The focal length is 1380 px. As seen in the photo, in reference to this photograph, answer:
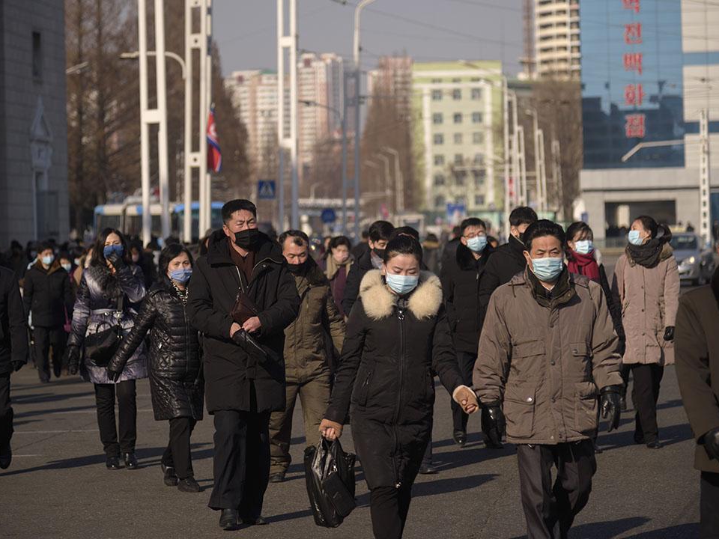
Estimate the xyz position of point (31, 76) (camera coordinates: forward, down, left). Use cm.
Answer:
(3828, -536, 911)

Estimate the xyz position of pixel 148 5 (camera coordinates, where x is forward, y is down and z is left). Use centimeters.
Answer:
(6006, -1152, 920)

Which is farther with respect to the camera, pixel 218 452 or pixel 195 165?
pixel 195 165

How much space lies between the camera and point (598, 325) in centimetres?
675

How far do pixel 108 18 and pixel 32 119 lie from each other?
19.2 meters

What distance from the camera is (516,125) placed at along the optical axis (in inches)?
2831

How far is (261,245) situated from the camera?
831 cm

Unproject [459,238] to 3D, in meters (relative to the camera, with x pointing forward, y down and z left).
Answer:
(12.68, -0.29, -0.92)

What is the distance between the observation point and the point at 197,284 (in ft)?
27.2

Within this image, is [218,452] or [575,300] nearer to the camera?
[575,300]

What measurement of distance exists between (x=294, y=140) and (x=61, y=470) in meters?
25.2

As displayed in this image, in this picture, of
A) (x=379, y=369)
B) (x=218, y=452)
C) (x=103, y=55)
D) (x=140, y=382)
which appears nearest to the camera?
(x=379, y=369)

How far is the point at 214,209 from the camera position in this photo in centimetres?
6617

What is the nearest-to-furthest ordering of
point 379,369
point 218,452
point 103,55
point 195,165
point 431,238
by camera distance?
1. point 379,369
2. point 218,452
3. point 431,238
4. point 195,165
5. point 103,55

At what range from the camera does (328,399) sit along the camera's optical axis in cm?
1019

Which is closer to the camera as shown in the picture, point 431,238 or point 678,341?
point 678,341

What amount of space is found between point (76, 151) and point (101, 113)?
1.93m

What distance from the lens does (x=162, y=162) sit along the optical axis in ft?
98.8

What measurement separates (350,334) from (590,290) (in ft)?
4.04

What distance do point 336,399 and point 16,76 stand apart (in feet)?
106

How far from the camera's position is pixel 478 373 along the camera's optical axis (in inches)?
268

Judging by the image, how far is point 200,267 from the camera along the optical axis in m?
8.29

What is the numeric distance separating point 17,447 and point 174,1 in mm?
55236
